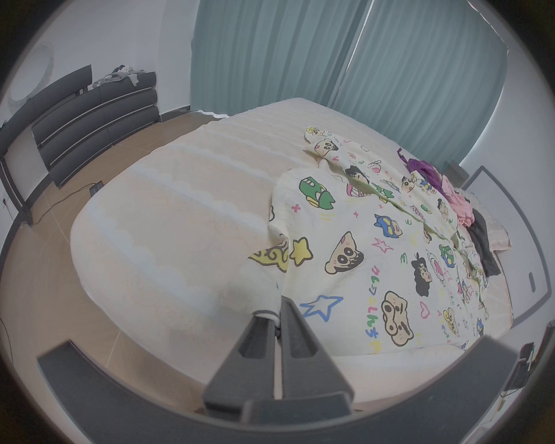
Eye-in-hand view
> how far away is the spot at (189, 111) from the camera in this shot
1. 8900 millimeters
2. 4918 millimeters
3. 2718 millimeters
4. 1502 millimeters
4
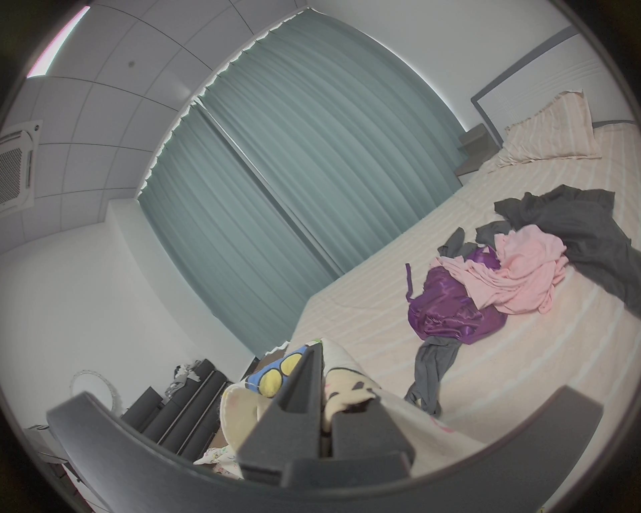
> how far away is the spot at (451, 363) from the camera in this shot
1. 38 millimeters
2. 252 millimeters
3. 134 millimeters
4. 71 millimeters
2
